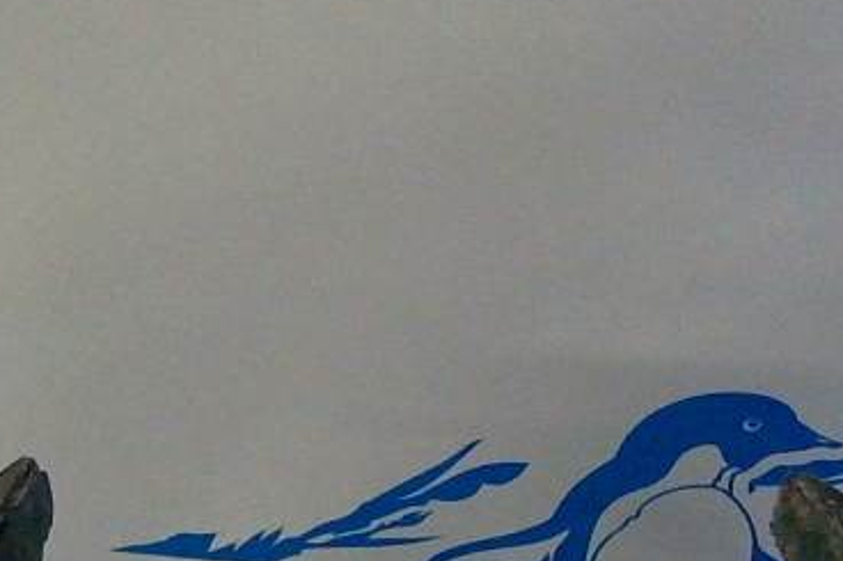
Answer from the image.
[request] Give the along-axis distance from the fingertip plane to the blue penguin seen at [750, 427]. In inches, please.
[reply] 3.7 inches forward.
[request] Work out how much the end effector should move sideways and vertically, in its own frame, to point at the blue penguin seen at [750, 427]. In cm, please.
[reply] Move the gripper 9.0 centimeters right and 6.2 centimeters down.
